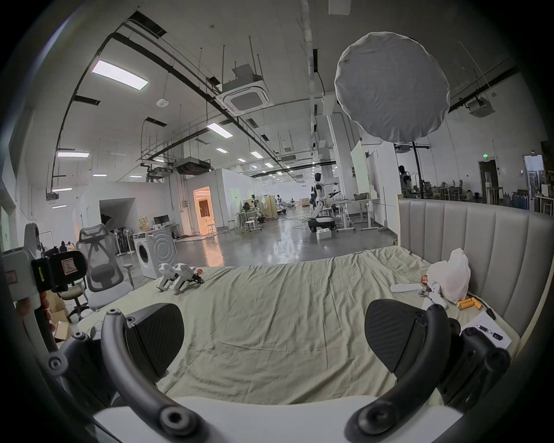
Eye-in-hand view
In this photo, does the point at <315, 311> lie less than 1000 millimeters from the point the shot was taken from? Yes.
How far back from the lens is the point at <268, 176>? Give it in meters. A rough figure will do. Roughly 7.86 meters.
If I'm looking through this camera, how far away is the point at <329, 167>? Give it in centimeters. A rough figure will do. Roughly 713 centimeters.
